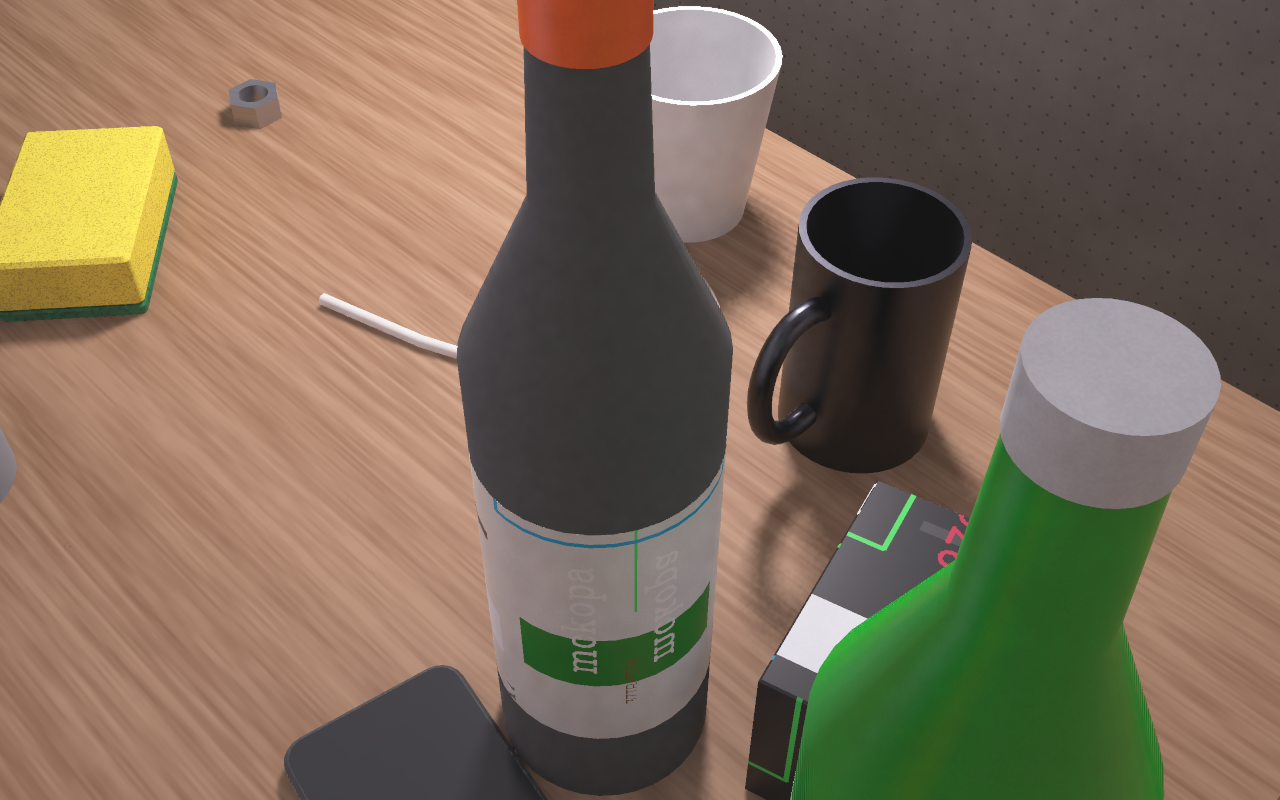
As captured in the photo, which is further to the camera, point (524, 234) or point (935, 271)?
point (935, 271)

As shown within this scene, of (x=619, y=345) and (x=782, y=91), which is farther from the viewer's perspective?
(x=782, y=91)

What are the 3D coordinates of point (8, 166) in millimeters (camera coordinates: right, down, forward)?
(-339, -125, 737)

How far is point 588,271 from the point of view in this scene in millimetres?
334

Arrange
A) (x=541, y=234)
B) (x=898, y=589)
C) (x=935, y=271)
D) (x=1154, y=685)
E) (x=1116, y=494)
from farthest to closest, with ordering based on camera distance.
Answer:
(x=935, y=271) > (x=1154, y=685) > (x=898, y=589) > (x=541, y=234) > (x=1116, y=494)

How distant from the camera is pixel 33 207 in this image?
658 millimetres

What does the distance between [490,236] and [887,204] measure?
0.222 m

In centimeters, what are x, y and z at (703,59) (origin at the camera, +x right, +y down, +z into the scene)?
(3.2, -17.2, 69.3)

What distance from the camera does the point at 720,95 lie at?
70.1 cm

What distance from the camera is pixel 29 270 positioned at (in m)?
0.632

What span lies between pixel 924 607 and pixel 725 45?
471 millimetres

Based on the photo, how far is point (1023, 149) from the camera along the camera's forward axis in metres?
0.744

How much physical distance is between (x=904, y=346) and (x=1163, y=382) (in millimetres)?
329

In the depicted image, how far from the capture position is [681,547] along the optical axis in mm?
398

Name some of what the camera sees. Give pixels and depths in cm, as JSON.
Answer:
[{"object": "mug", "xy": [862, 326], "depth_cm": 53.0}, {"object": "nut", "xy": [255, 103], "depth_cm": 75.5}]

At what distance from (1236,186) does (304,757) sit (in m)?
0.499

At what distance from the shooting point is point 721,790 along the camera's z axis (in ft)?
1.606

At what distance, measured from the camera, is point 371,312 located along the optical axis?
66.0 centimetres
